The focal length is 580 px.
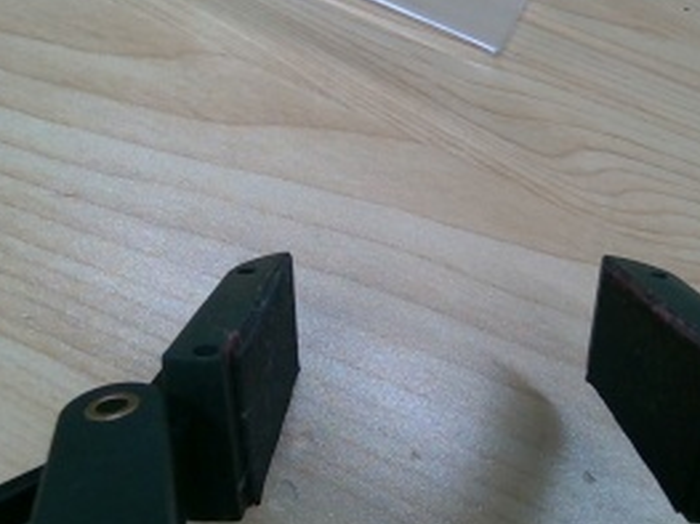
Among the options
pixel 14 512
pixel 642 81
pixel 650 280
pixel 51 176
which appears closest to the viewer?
pixel 14 512

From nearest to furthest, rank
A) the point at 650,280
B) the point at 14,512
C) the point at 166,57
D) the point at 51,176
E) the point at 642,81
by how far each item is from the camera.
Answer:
1. the point at 14,512
2. the point at 650,280
3. the point at 51,176
4. the point at 166,57
5. the point at 642,81

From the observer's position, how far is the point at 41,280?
4.63 inches

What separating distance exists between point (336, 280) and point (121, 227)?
0.046m

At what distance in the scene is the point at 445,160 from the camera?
14.8 centimetres

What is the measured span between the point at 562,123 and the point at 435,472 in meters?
0.106

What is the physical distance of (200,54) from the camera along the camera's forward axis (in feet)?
0.513

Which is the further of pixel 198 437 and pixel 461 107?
pixel 461 107

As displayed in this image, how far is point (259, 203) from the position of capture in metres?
0.134

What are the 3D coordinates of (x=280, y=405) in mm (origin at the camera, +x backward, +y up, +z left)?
(-90, -22, 10)

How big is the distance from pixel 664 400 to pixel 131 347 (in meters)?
0.092

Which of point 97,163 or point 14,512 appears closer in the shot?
point 14,512

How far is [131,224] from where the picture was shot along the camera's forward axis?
0.415 feet

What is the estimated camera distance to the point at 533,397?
11.6 cm

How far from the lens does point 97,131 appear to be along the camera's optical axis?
0.139 metres

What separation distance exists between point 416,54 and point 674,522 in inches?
5.29

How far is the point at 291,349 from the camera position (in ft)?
0.329

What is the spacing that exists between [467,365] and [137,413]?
7.3 centimetres

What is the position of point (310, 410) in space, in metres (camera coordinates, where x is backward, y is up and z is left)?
(-0.110, -0.028, 0.007)

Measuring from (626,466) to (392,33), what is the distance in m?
0.132

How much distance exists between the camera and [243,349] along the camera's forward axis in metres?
0.070

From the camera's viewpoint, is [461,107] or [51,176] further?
[461,107]

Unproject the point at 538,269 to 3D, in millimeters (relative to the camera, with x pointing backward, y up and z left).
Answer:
(-133, -2, -45)
